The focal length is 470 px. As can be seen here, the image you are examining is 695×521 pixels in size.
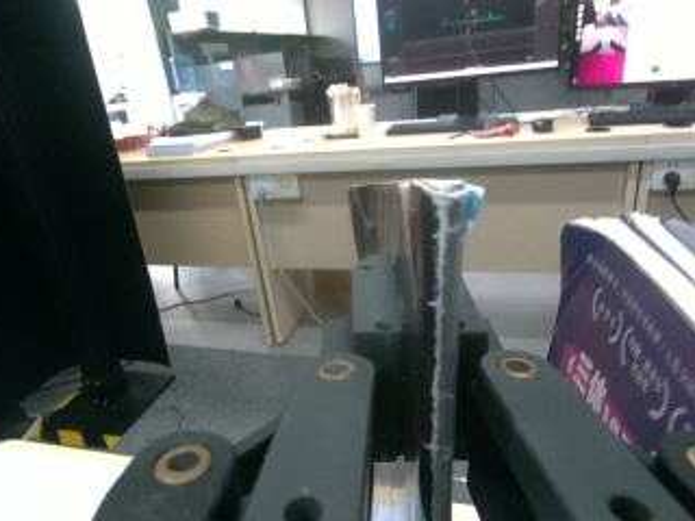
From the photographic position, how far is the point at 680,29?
4.394ft

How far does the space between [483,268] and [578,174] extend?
384 millimetres

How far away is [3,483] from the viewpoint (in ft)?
1.508

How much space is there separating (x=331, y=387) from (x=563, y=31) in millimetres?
1713

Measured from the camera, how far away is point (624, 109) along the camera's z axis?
150.9cm

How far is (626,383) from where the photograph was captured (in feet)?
0.513

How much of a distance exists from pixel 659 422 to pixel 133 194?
1813 mm

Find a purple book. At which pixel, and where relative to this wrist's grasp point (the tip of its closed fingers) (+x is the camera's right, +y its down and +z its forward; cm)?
(648, 348), offset (8.3, 2.1, 3.2)

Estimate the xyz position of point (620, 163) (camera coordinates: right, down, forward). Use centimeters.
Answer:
(72.2, -25.6, 122.7)

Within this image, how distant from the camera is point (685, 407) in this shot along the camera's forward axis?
11.9 cm

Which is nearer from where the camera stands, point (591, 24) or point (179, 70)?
point (591, 24)

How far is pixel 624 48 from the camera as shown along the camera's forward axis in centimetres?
141.5

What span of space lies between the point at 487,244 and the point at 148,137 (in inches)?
52.62

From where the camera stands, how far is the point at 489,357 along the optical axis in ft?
0.238

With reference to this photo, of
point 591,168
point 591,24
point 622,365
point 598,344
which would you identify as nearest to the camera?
point 622,365

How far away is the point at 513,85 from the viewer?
1.769m

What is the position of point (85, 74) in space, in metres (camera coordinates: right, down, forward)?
(-0.666, -0.473, 1.210)

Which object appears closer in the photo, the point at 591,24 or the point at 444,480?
the point at 444,480
